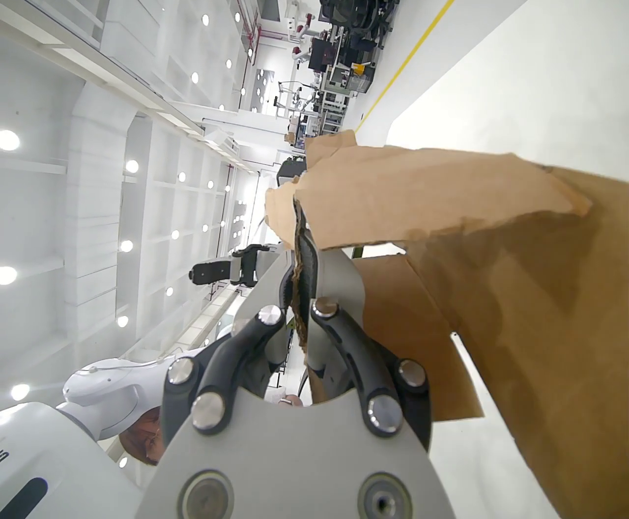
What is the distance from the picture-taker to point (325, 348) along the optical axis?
0.08 metres

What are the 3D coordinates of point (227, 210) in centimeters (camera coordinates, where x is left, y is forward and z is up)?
(251.8, 677.1, 110.8)

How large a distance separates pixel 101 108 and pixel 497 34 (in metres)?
5.14

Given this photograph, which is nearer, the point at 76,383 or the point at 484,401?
the point at 484,401

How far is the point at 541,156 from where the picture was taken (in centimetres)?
18.7

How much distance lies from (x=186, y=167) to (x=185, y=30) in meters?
2.54

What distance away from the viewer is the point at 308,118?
420.4 cm

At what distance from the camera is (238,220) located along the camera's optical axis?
22.163 ft

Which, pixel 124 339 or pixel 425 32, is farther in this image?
pixel 124 339

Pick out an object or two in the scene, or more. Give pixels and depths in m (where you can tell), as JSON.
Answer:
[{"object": "brown carton", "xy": [491, 245]}, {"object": "white tabletop", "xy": [516, 73], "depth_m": 0.220}]

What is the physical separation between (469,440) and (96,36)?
4.92 m

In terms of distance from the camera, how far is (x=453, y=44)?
3.777 feet

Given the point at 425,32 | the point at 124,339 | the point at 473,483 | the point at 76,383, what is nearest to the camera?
the point at 473,483

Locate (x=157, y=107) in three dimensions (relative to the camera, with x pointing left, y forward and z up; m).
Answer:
(2.641, 3.756, 2.373)

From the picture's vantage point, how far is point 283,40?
546.0 centimetres

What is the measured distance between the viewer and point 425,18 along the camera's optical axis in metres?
1.52

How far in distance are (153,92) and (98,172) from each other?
156.4 centimetres

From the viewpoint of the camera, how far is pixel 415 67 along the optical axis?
158.1 centimetres
